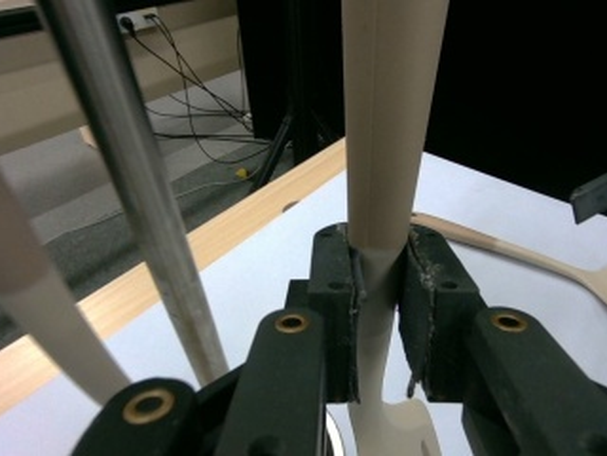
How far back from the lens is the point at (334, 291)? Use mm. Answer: Approx. 77 mm
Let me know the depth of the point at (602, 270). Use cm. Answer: Approx. 42.9 cm
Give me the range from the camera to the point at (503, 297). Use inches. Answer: Approx. 16.9 in
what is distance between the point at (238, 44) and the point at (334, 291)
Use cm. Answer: Approx. 191.9 cm
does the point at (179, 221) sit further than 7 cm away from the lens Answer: Yes
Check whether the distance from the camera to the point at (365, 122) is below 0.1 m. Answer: Yes
